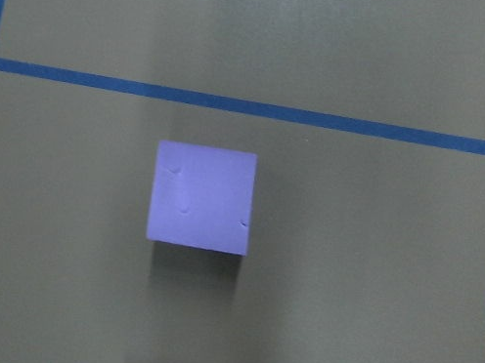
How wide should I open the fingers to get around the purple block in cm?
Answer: 6.2
